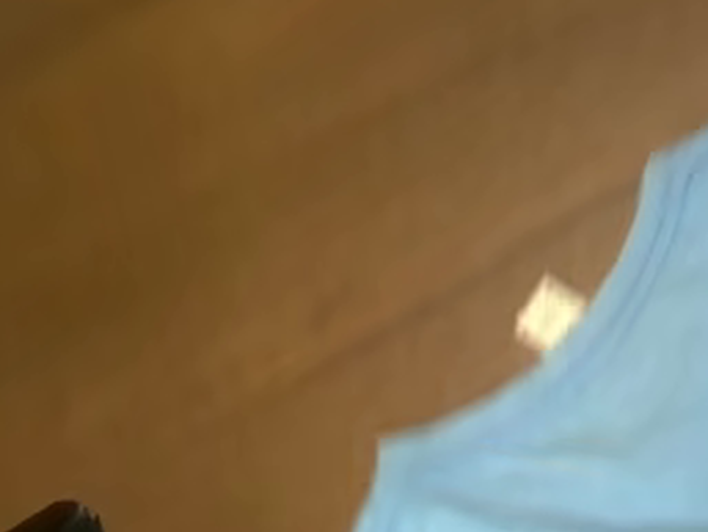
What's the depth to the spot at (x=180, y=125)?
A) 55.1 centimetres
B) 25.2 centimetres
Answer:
A
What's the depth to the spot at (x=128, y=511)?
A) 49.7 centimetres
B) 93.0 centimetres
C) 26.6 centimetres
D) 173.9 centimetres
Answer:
A
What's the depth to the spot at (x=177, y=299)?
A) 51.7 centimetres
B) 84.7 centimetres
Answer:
A
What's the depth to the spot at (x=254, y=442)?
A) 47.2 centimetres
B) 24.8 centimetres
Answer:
A
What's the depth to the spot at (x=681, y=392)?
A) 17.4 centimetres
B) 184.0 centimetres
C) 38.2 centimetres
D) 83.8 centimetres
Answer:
C
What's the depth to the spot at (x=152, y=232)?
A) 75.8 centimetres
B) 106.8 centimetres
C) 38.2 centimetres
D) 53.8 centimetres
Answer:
D
